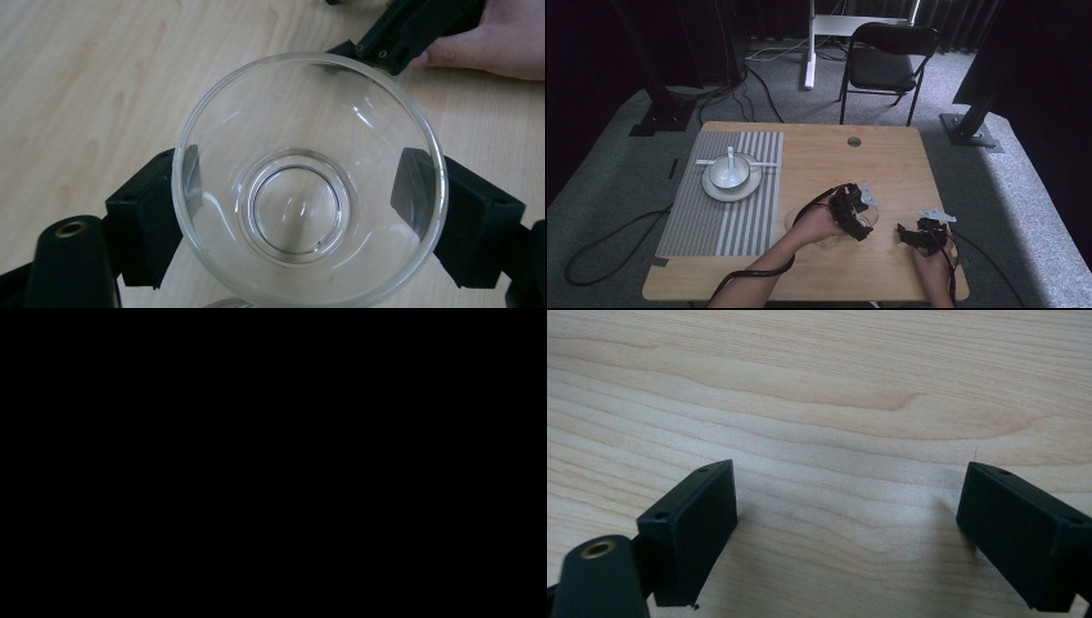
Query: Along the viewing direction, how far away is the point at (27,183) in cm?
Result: 23.2 centimetres
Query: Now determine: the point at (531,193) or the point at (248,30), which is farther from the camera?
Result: the point at (248,30)
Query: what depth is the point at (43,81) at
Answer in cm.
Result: 26.5 centimetres
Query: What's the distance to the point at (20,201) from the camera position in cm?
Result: 22.7 centimetres
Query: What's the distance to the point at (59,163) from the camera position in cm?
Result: 23.6 centimetres
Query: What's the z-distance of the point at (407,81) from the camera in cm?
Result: 23.3 centimetres
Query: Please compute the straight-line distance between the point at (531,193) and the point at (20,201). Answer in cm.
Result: 39.4 centimetres
